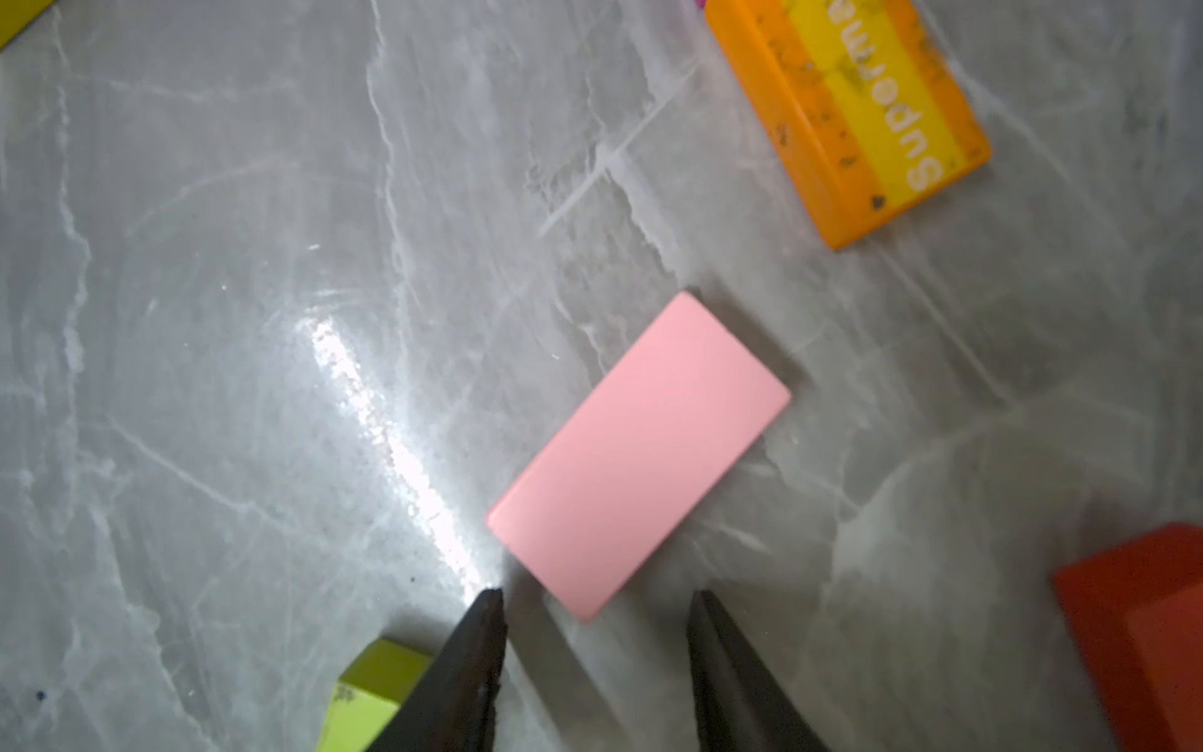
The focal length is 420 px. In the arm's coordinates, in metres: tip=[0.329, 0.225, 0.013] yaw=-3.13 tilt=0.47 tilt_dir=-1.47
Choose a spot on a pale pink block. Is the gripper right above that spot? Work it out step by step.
Pale pink block: pixel (687, 400)
Going straight down, the gripper lands at: (600, 604)
Error right in the image: about 0.018 m
Error up in the image: about 0.046 m
Image right, in the arm's axes = (cos(yaw), sin(yaw)) = (cos(-3.13), sin(-3.13)) = (-1.000, -0.012)
Image up, in the arm's axes = (-sin(yaw), cos(yaw)) = (0.012, -1.000)
Move = error right * image right + error up * image up = 0.018 * (-1.000, -0.012) + 0.046 * (0.012, -1.000) = (-0.017, -0.046) m
Target = tip + move = (0.329, 0.225) + (-0.017, -0.046) = (0.312, 0.179) m
Distance to move = sqrt((-0.017)^2 + (-0.046)^2) = 0.049 m
Lined up (within 0.02 m)? 0.049 >= 0.02, so no
